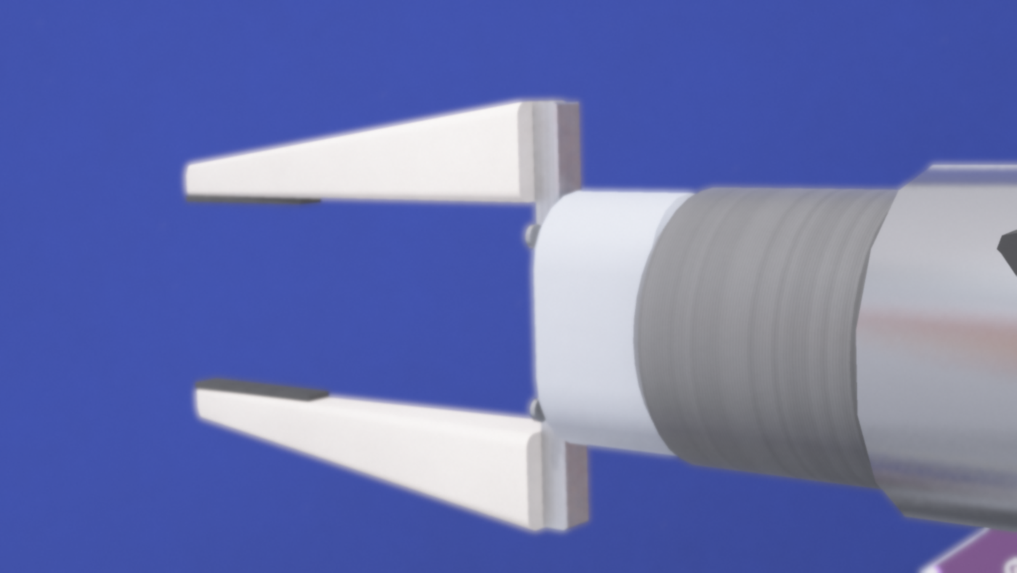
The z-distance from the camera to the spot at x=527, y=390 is 1.38 m.
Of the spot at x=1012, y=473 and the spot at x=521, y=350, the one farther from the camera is the spot at x=521, y=350.
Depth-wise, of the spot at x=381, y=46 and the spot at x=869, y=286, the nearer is the spot at x=869, y=286.
